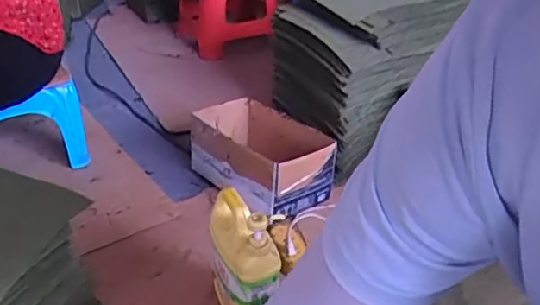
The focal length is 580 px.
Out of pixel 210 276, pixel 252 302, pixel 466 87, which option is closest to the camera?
pixel 466 87

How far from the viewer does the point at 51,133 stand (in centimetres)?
149.5

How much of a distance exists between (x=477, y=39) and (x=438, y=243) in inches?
4.19

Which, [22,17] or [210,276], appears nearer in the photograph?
[210,276]

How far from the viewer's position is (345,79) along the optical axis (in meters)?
1.167

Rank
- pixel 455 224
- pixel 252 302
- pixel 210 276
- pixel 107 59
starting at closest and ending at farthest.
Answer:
pixel 455 224, pixel 252 302, pixel 210 276, pixel 107 59

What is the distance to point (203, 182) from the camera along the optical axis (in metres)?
1.282

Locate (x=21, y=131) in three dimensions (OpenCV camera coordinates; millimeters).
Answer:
(-630, -53, 1468)

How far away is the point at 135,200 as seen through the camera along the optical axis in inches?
48.71

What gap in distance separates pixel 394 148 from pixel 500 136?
61 mm

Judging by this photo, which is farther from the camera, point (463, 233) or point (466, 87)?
point (463, 233)

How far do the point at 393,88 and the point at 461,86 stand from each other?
98.5 centimetres

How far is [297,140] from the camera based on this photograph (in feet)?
4.166

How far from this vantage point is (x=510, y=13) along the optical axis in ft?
0.838

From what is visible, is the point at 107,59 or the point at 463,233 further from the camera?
the point at 107,59

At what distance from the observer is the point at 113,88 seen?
1698 mm

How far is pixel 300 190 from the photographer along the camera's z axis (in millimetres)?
1157

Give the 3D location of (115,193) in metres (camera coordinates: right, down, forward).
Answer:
(-0.336, 0.088, 1.254)

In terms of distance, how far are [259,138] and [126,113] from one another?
454 millimetres

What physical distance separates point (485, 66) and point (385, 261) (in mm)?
122

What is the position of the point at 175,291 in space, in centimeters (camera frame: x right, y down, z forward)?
(-16.5, 24.2, 100.9)

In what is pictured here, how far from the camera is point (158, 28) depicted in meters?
2.101

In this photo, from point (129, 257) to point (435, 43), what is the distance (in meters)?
0.751
